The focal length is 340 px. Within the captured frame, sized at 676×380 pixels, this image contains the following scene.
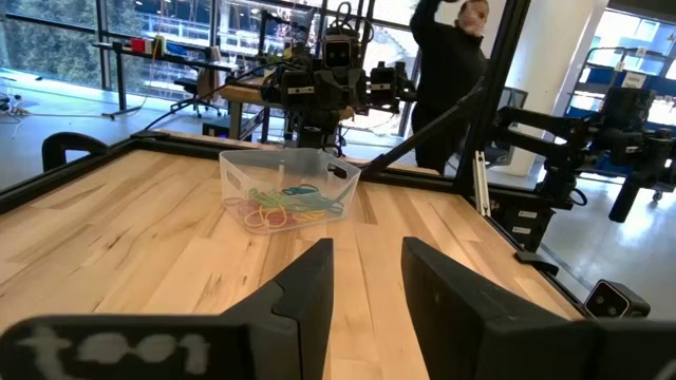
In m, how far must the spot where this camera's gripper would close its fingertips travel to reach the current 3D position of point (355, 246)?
0.386

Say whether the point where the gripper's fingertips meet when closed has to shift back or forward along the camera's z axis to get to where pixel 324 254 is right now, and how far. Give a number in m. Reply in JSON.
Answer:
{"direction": "back", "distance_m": 0.018}

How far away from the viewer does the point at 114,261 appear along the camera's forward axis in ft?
1.222

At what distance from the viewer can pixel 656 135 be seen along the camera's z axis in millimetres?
663

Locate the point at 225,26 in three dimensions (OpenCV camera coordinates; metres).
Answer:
(-1.290, -1.869, 3.806)

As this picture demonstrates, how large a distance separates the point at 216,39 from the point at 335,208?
3.988 meters

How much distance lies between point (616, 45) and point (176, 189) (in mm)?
4549

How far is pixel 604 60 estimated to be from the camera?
3411 millimetres

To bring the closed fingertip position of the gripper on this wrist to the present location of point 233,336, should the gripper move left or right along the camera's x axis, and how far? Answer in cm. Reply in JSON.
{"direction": "left", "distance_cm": 2.1}

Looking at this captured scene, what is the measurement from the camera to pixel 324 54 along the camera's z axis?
1.869 ft

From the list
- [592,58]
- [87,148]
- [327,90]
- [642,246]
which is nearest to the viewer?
[327,90]

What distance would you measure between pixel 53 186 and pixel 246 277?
352mm

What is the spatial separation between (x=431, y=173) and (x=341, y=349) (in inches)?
25.48

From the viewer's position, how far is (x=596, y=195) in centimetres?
358.0

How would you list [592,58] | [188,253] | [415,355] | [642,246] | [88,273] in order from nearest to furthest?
[415,355] < [88,273] < [188,253] < [642,246] < [592,58]

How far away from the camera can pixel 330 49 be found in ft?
1.857

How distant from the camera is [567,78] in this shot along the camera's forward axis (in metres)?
3.425

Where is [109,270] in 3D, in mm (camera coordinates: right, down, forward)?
(-243, 81, 356)

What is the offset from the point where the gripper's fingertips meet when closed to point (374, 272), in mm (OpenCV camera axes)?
(33, 83, 330)

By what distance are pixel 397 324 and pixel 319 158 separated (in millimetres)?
394

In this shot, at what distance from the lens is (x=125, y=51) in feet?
11.741

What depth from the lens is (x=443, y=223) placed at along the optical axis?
62.4cm

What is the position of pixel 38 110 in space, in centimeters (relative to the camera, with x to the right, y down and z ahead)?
(-305.2, -84.2, 341.8)

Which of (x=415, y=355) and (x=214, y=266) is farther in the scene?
(x=214, y=266)

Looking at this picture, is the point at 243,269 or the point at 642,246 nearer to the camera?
the point at 243,269

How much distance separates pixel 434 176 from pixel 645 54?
3.946 metres
